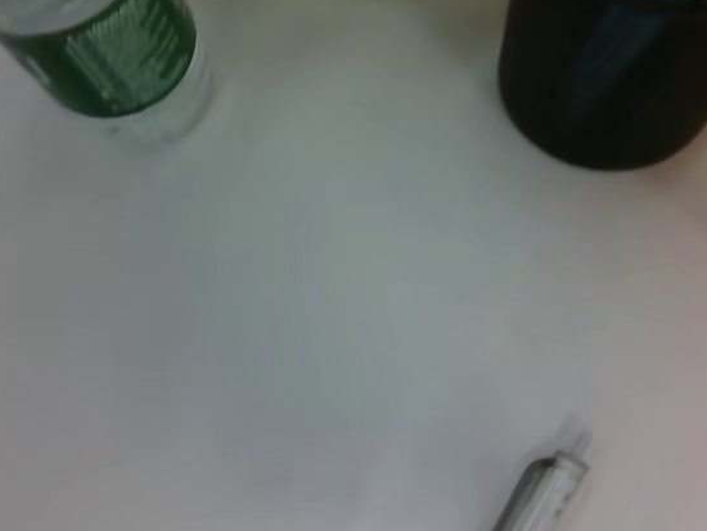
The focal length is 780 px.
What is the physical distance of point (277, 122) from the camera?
0.292 meters

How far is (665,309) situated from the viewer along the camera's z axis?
260 mm

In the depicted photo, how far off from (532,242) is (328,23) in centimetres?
11.6

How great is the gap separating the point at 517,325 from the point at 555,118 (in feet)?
0.230

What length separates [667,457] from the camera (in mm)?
247

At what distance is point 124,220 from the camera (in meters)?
0.287

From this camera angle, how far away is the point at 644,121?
24.6cm

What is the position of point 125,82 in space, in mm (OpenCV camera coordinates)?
(-73, -59, 251)

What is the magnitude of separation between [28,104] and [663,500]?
0.267 meters

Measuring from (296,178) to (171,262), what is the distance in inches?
2.14

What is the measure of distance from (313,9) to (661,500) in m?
0.214

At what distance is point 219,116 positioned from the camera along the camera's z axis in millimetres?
295

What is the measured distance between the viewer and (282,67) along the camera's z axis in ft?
0.981

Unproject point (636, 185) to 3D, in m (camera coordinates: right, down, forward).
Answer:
(0.099, -0.028, 0.273)

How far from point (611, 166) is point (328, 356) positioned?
11.9 centimetres

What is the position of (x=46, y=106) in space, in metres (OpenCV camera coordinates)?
(-0.118, -0.062, 0.303)

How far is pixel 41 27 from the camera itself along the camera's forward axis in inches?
8.75

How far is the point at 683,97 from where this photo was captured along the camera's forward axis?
0.765ft
